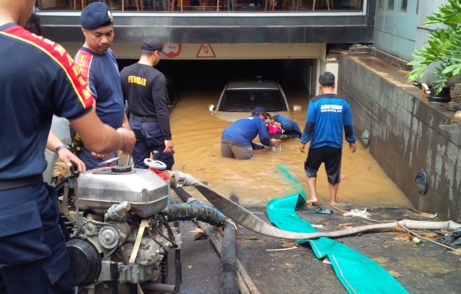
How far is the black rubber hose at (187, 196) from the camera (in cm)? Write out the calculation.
Edges: (174, 187), (197, 204)
True span: about 29.3 cm
Span in the image = sqrt((197 - 174)^2 + (204 - 187)^2) = 29 px
Focal length: about 530 px
Depth = focal length * true span / span in the image = 530 * 29.3 / 29 = 535.5 cm
